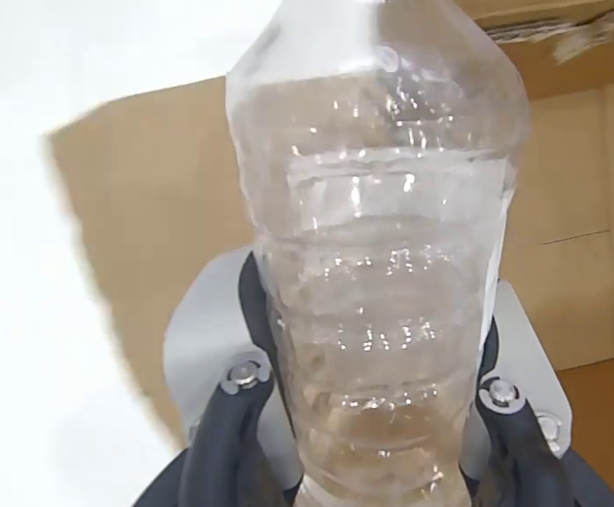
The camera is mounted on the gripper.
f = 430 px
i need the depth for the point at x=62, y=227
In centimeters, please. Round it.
roughly 34 cm

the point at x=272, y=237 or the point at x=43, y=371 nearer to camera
the point at x=272, y=237

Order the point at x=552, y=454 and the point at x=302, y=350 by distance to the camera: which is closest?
the point at x=552, y=454

